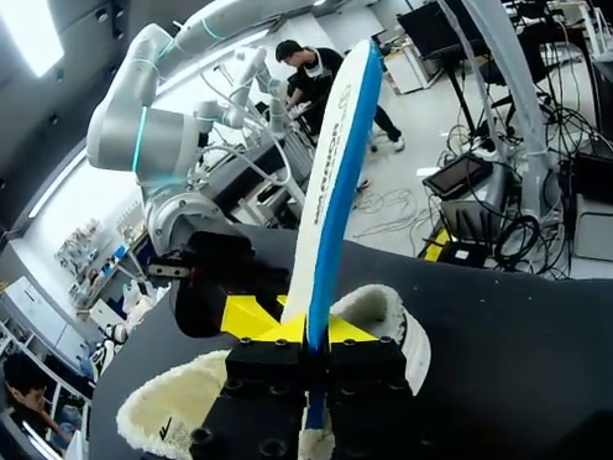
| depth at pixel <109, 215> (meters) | 3.63 |
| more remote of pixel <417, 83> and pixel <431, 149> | pixel <417, 83> |
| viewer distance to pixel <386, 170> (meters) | 2.03 |
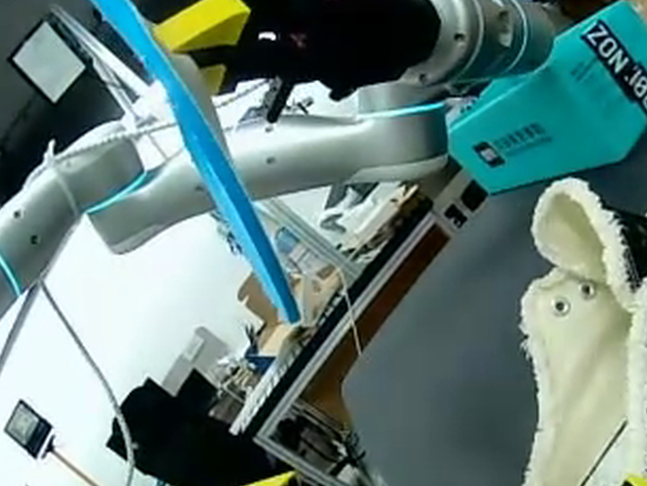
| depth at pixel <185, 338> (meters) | 3.27 |
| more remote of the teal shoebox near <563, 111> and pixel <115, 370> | pixel <115, 370> |
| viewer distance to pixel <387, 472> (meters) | 0.40 |
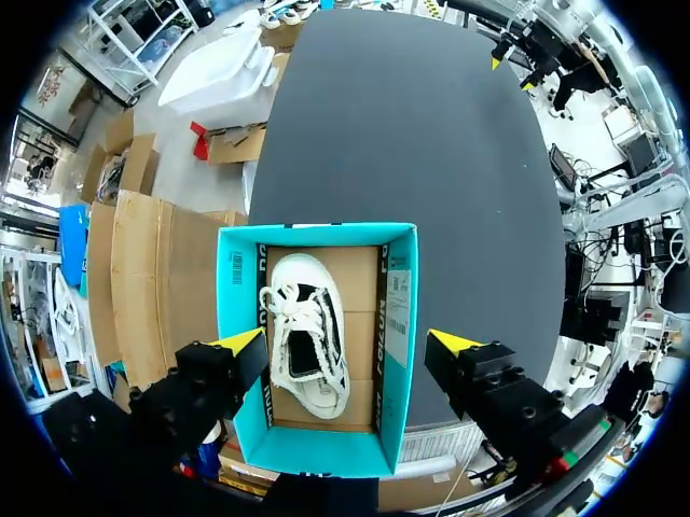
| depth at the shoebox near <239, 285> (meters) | 0.27 |
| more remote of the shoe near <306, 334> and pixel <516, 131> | pixel <516, 131> |
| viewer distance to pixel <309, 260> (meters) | 0.33 |
